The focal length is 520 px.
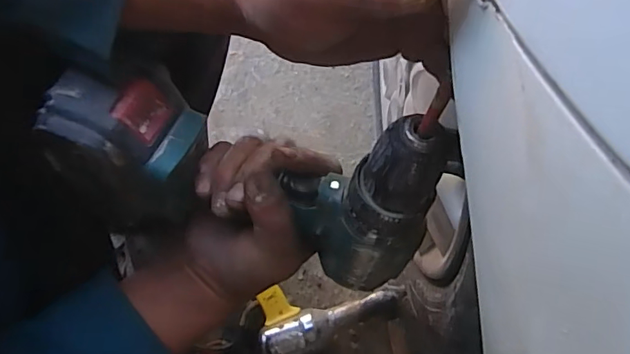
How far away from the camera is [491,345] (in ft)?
0.665

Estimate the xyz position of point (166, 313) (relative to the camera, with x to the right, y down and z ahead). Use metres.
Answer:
(-0.106, 0.097, 0.367)

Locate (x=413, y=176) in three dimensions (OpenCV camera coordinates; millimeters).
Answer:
(47, 0, 244)

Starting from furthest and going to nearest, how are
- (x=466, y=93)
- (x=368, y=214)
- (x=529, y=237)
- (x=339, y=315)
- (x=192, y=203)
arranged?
1. (x=339, y=315)
2. (x=192, y=203)
3. (x=368, y=214)
4. (x=466, y=93)
5. (x=529, y=237)

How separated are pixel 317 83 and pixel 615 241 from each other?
74.9cm

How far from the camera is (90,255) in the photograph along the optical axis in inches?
16.81

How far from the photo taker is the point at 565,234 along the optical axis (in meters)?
0.140

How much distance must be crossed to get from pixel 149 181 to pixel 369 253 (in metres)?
0.144

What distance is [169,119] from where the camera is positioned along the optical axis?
33.2 cm

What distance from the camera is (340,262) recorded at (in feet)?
1.089

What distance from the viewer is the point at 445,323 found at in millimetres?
436

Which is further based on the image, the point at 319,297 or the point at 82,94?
the point at 319,297

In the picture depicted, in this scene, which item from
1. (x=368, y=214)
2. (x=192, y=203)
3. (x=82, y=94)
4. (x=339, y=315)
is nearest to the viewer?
(x=368, y=214)

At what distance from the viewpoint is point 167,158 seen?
32.5 cm

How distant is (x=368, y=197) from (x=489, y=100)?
0.382 feet

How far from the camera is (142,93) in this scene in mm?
311

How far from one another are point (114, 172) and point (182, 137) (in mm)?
47

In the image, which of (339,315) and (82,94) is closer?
(82,94)

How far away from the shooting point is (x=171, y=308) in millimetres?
368

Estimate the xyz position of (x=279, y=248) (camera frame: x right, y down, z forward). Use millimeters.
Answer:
(-21, 44, 314)

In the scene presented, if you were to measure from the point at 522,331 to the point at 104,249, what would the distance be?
1.160 ft

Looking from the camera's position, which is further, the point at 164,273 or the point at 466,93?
the point at 164,273

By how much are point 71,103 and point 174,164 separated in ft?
0.225
